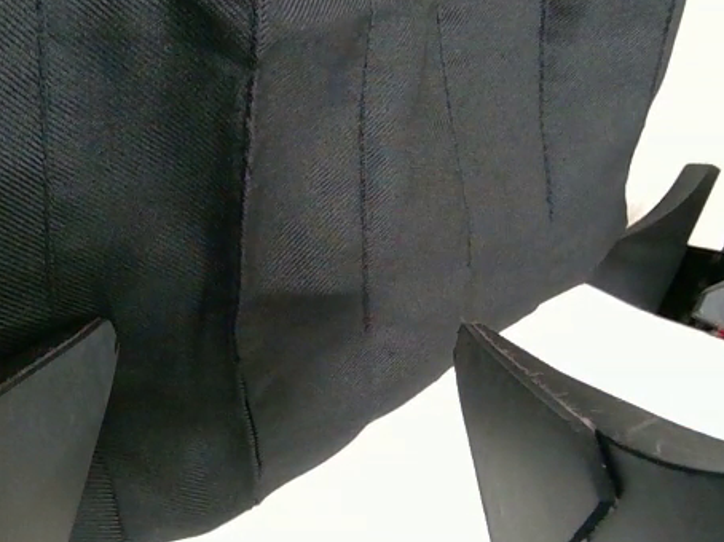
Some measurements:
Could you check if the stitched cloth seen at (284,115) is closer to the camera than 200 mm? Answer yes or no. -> Yes
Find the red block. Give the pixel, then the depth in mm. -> There isn't a red block in this view.
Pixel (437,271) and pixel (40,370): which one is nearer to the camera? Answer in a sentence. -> It looks like pixel (40,370) is nearer.
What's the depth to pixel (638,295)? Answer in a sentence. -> Pixel (638,295) sits about 400 mm away.
